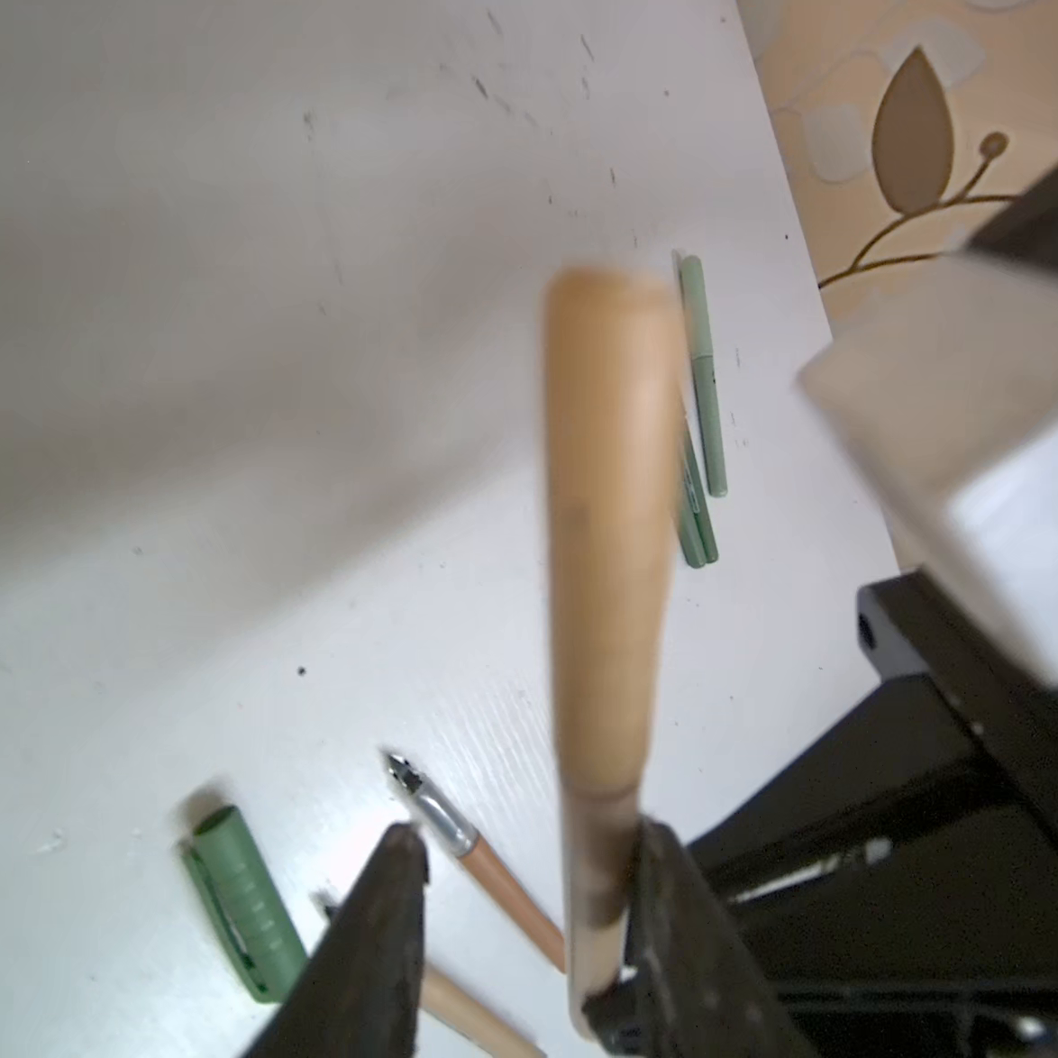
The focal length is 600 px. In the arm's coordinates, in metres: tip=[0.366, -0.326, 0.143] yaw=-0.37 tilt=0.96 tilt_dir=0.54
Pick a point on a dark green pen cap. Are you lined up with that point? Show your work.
Dark green pen cap: pixel (247, 913)
Going straight down, the gripper lands at: (254, 771)
Error right in the picture ~ -0.001 m
Error up in the picture ~ -0.035 m
Picture right, in the arm's axes = (cos(yaw), sin(yaw)) = (cos(-0.37), sin(-0.37)) = (0.932, -0.362)
Picture up, in the arm's axes = (-sin(yaw), cos(yaw)) = (0.362, 0.932)
Move = error right * picture right + error up * picture up = -0.001 * (0.932, -0.362) + (-0.035) * (0.362, 0.932) = (-0.014, -0.032) m
Target = tip + move = (0.366, -0.326) + (-0.014, -0.032) = (0.352, -0.358) m
Length of the move = sqrt((-0.014)**2 + (-0.032)**2) = 0.035 m
Lined up (within 0.02 m)? 0.035 >= 0.02, so no
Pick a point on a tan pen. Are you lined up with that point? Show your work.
Tan pen: pixel (457, 834)
Going straight down, the gripper lands at: (254, 771)
Error right in the picture ~ 0.075 m
Error up in the picture ~ -0.027 m
Picture right, in the arm's axes = (cos(yaw), sin(yaw)) = (cos(-0.37), sin(-0.37)) = (0.932, -0.362)
Picture up, in the arm's axes = (-sin(yaw), cos(yaw)) = (0.362, 0.932)
Move = error right * picture right + error up * picture up = 0.075 * (0.932, -0.362) + (-0.027) * (0.362, 0.932) = (0.060, -0.052) m
Target = tip + move = (0.366, -0.326) + (0.060, -0.052) = (0.426, -0.378) m
Length of the move = sqrt(0.060**2 + (-0.052)**2) = 0.079 m
Lined up (within 0.02 m)? 0.079 >= 0.02, so no
